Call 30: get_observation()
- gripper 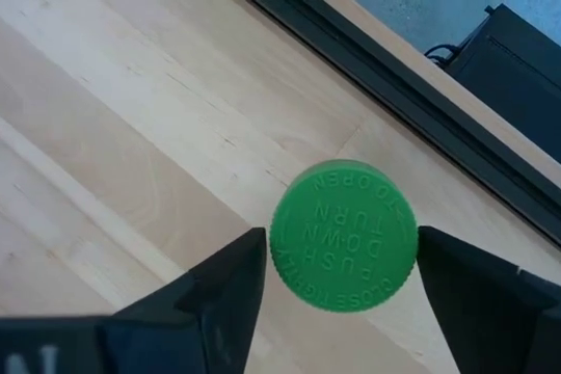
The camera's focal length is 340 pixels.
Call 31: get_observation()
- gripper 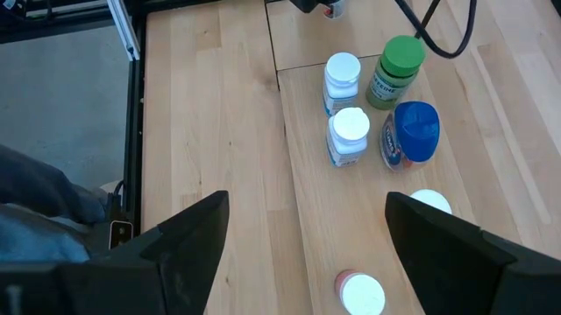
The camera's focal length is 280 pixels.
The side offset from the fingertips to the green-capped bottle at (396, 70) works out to 0.121 m right.
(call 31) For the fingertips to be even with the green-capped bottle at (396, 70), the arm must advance 0.237 m.
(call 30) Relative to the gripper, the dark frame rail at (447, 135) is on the right.
